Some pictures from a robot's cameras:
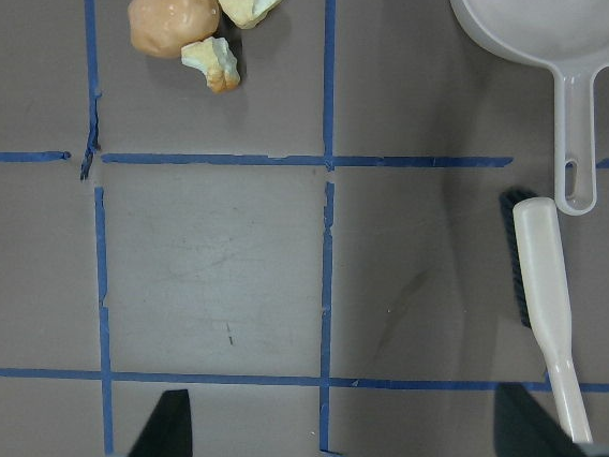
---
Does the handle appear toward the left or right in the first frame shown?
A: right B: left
A
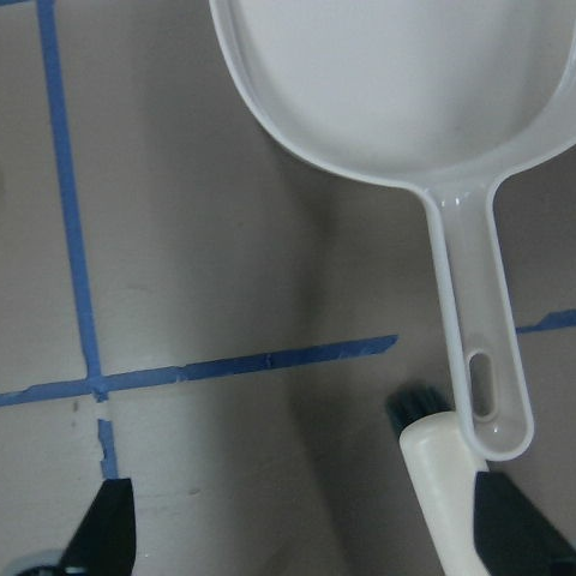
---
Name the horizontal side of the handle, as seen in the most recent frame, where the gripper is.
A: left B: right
A
